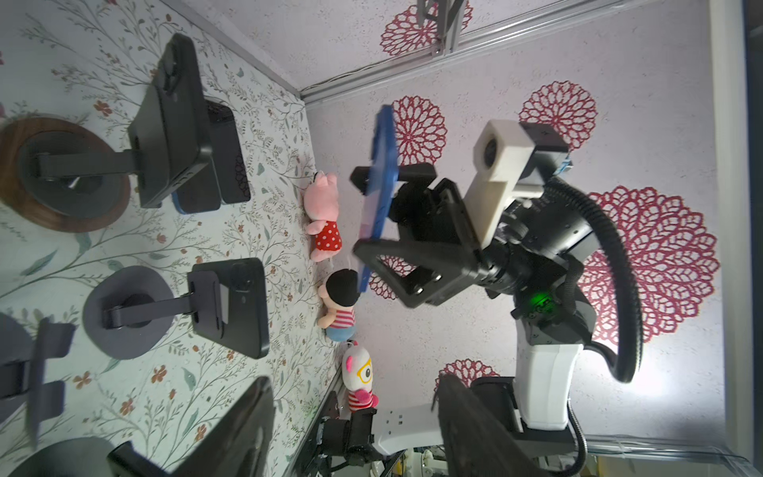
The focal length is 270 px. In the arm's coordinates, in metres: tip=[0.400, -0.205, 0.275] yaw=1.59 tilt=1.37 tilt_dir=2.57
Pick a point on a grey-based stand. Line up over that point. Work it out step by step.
Grey-based stand: pixel (128, 311)
Where the gripper would land: left of the picture
Gap right in the picture: about 0.069 m
Gap up in the picture: about 0.062 m
Picture right, in the arm's axes = (cos(yaw), sin(yaw)) = (cos(1.59), sin(1.59)) = (-0.019, 1.000)
Picture up, in the arm's axes = (-sin(yaw), cos(yaw)) = (-1.000, -0.019)
Move = gap right * picture right + gap up * picture up = 0.069 * (-0.019, 1.000) + 0.062 * (-1.000, -0.019) = (-0.063, 0.068) m
Target = tip + move = (0.400, -0.205) + (-0.063, 0.068) = (0.337, -0.137) m
Distance to move = sqrt((-0.063)^2 + 0.068^2) = 0.093 m
Lined up to begin with (within 0.02 m)? 0.093 >= 0.02, so no
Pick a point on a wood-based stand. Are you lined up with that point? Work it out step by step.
Wood-based stand: pixel (62, 220)
Where the gripper would land: left of the picture
Gap right in the picture: about 0.001 m
Gap up in the picture: about 0.120 m
Picture right, in the arm's axes = (cos(yaw), sin(yaw)) = (cos(1.59), sin(1.59)) = (-0.019, 1.000)
Picture up, in the arm's axes = (-sin(yaw), cos(yaw)) = (-1.000, -0.019)
Move = gap right * picture right + gap up * picture up = 0.001 * (-0.019, 1.000) + 0.120 * (-1.000, -0.019) = (-0.120, -0.001) m
Target = tip + move = (0.400, -0.205) + (-0.120, -0.001) = (0.280, -0.206) m
Distance to move = sqrt((-0.120)^2 + (-0.001)^2) = 0.120 m
Lined up (within 0.02 m)? 0.120 >= 0.02, so no
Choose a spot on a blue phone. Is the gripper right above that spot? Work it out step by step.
Blue phone: pixel (382, 165)
Where the gripper would land: left of the picture
Gap right in the picture: about 0.019 m
Gap up in the picture: about 0.109 m
Picture right, in the arm's axes = (cos(yaw), sin(yaw)) = (cos(1.59), sin(1.59)) = (-0.019, 1.000)
Picture up, in the arm's axes = (-sin(yaw), cos(yaw)) = (-1.000, -0.019)
Move = gap right * picture right + gap up * picture up = 0.019 * (-0.019, 1.000) + 0.109 * (-1.000, -0.019) = (-0.109, 0.017) m
Target = tip + move = (0.400, -0.205) + (-0.109, 0.017) = (0.291, -0.188) m
Distance to move = sqrt((-0.109)^2 + 0.017^2) = 0.110 m
Lined up (within 0.02 m)? 0.110 >= 0.02, so no
